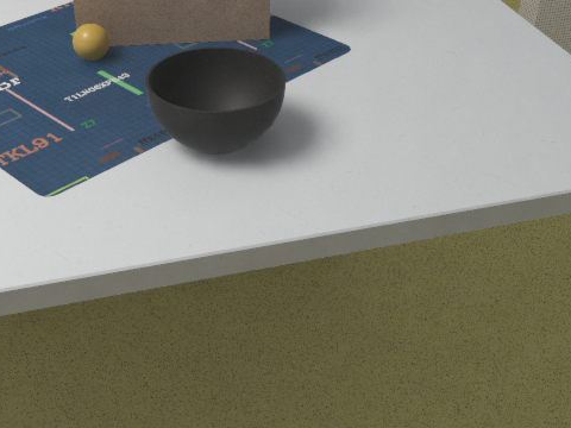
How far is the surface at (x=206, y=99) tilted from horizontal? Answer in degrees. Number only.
50
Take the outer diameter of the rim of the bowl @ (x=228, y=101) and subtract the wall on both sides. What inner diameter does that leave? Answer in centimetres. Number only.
13.2
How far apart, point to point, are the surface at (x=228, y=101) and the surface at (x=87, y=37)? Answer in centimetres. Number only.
20.1
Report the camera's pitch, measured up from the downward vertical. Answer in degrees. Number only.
54
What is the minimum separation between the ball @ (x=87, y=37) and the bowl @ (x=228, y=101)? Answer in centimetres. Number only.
14.6
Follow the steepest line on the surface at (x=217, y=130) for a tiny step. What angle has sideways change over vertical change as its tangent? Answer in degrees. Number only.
11
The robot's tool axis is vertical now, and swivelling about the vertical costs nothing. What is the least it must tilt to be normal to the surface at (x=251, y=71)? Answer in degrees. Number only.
79
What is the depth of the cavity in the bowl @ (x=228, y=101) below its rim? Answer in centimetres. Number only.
6.5
